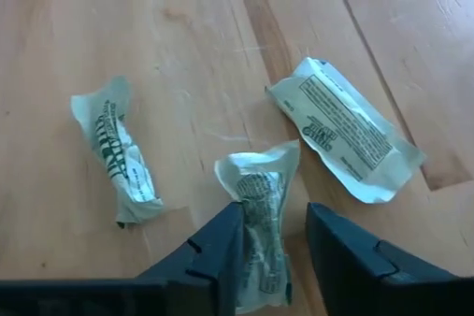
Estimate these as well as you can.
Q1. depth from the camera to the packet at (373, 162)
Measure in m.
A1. 0.112 m.

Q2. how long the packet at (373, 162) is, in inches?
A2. 2.3 in.

